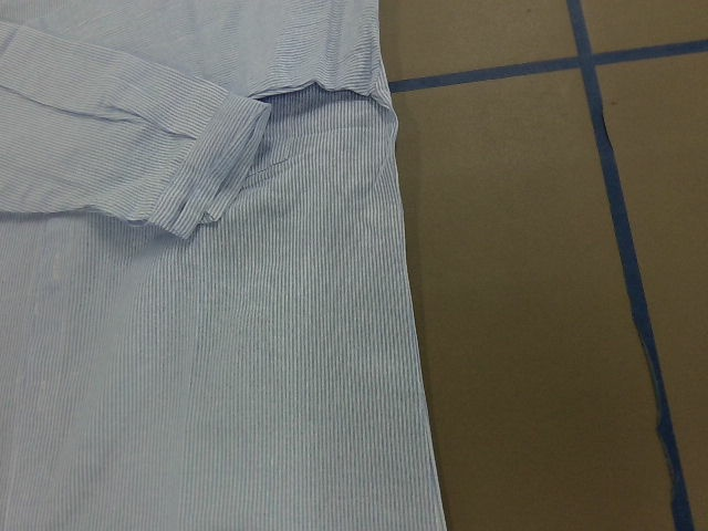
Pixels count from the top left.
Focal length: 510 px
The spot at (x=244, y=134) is 17 millimetres above the table.
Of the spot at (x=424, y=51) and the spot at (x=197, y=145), the spot at (x=197, y=145) is higher.
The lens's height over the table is 335 millimetres.
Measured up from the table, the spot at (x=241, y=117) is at 17 millimetres.
